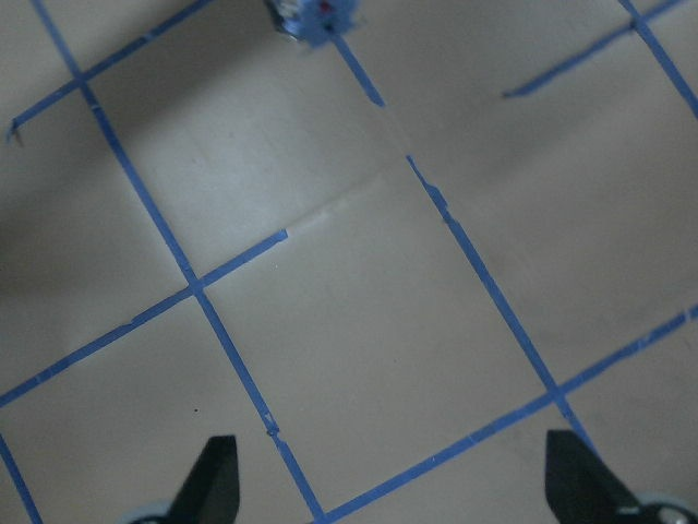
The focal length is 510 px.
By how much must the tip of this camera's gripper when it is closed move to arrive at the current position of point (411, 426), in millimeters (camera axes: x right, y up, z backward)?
(43, -92, -301)

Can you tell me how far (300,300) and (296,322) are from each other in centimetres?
2.1

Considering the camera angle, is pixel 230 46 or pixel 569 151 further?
pixel 230 46

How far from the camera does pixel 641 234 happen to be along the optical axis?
468mm

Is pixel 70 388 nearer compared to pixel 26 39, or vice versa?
pixel 70 388

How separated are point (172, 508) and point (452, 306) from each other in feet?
1.269

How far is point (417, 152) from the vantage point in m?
0.497

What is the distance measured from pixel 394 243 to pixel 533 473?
240 millimetres

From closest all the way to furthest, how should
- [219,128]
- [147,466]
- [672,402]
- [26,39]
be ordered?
[672,402] → [147,466] → [219,128] → [26,39]

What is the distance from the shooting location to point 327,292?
0.485 meters

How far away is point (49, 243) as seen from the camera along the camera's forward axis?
0.515 m

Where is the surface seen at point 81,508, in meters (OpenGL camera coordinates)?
(-0.254, -0.231, -0.475)

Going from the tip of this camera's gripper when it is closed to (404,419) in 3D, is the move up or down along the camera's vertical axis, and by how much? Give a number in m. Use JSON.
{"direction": "down", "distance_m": 0.086}

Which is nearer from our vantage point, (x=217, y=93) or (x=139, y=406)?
(x=139, y=406)

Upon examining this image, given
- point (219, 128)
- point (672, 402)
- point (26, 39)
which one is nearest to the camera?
point (672, 402)

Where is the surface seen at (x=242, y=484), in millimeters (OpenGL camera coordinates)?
(-100, -204, -466)

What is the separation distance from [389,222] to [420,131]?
3.76 inches

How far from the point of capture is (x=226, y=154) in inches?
20.19

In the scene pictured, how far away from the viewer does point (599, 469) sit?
120 mm

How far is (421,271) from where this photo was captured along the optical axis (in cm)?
48.0

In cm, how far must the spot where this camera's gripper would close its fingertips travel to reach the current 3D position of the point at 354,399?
31.7

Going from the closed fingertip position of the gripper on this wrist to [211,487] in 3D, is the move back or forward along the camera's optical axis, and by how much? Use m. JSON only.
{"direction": "back", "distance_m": 0.041}

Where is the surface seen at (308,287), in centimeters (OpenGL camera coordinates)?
(-4.2, -2.4, -48.7)

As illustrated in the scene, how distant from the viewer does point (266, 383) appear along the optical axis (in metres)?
0.478

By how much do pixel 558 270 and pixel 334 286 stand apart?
0.210m

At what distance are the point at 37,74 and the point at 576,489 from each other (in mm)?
630

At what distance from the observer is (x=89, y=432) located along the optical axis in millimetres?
484
